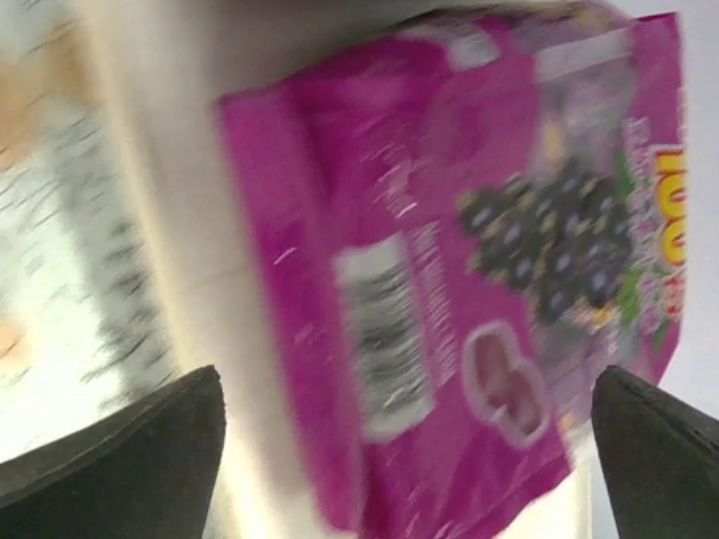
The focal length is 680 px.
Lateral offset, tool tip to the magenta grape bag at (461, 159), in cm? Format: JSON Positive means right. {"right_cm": 1.3}
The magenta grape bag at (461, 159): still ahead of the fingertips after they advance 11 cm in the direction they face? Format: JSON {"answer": false}
